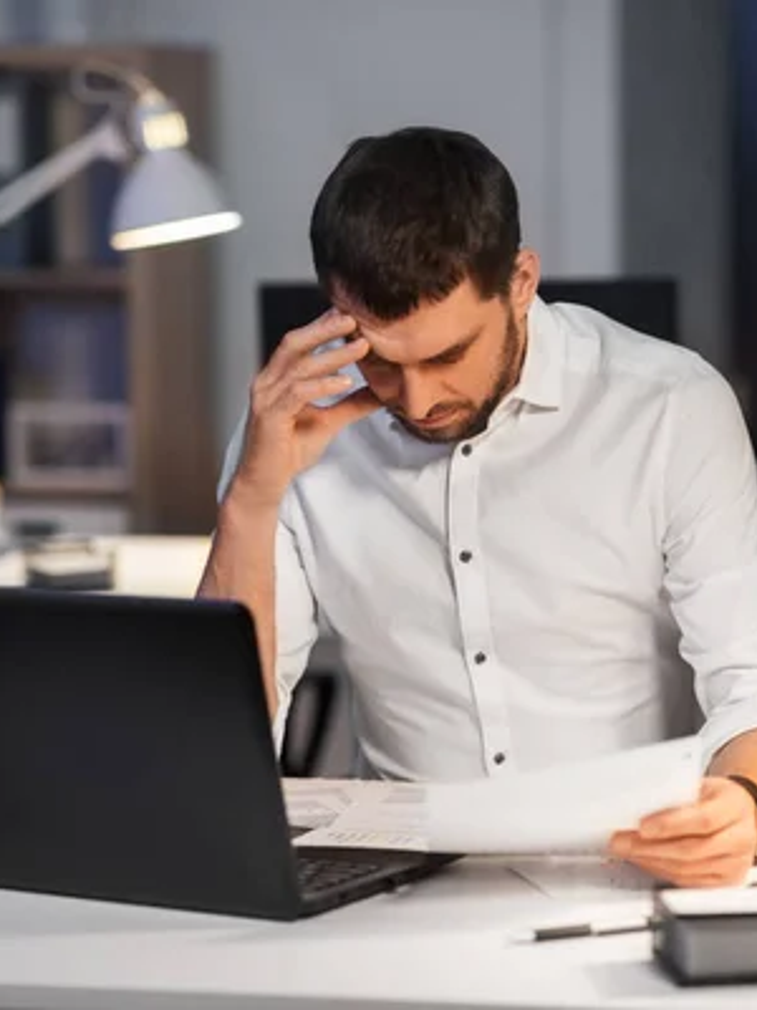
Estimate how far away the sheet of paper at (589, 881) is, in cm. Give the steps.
Opposite edges: (520, 877), (649, 878)
Actual size across the line of sight ≈ 10.1 cm
Size in pixels = √((649 - 520)² + (878 - 877)²) = 129 px
Focal length ≈ 4060 px
Depth = focal length · actual size / size in pixels = 4060 · 10.1 / 129 = 317.9 cm
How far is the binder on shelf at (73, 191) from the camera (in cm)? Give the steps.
Opposite edges: (69, 95), (72, 266)
Actual size across the line of sight ≈ 32.0 cm
Size in pixels = √((72 - 69)² + (266 - 95)²) = 171 px
Depth = focal length · actual size / size in pixels = 4060 · 32.0 / 171 = 759.8 cm
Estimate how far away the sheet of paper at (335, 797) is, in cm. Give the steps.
Opposite edges: (282, 787), (390, 787)
Actual size across the line of sight ≈ 9.2 cm
Size in pixels = 390 - 282 = 108 px
Depth = focal length · actual size / size in pixels = 4060 · 9.2 / 108 = 345.9 cm
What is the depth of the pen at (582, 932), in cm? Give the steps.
Opposite edges: (529, 936), (652, 924)
Actual size across the line of sight ≈ 8.9 cm
Size in pixels = √((652 - 529)² + (936 - 924)²) = 124 px
Depth = focal length · actual size / size in pixels = 4060 · 8.9 / 124 = 291.4 cm
